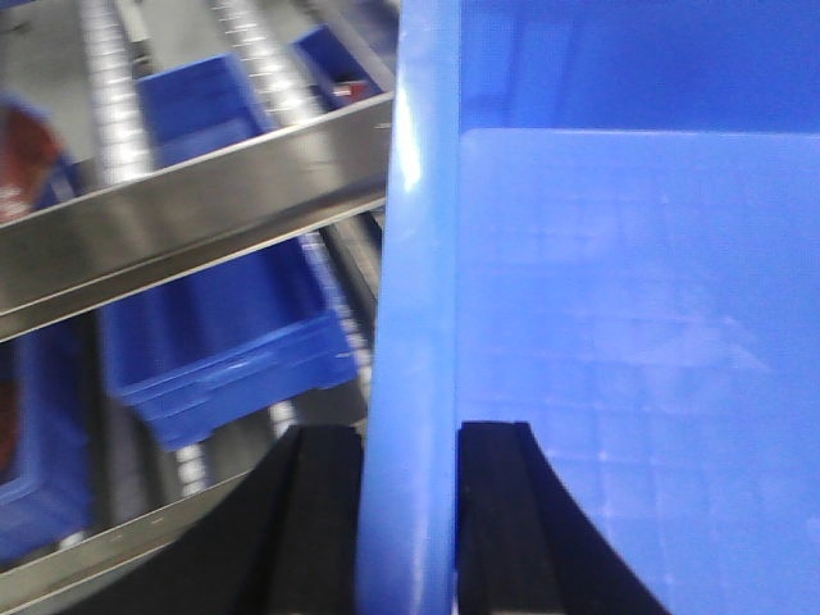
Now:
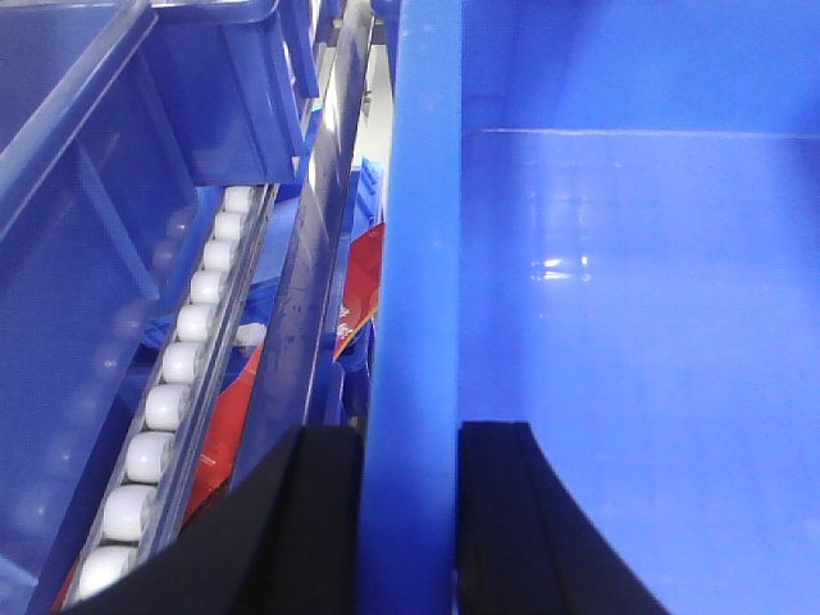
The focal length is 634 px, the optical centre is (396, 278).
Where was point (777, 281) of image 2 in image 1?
[770, 252]
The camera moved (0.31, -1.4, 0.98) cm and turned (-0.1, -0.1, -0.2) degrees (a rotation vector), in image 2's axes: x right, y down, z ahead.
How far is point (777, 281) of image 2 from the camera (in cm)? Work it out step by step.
In image 1: (770, 252)
Lens distortion: small
Without the rotation = (770, 252) rotated by (0.1, 0.1, 0.2) degrees = (772, 252)
Parallax in y = 252 − 281 = -29 px
Pixels from centre = 252 − 278 = -26 px
Depth = (focal length × move down − pixels from centre × move ahead) / parallax = (634 × (-1.4) − (-26) × 0.98) / (-29) = (-887.6 − (-25.48)) / (-29) = -862.12 / (-29) = 29.7 cm
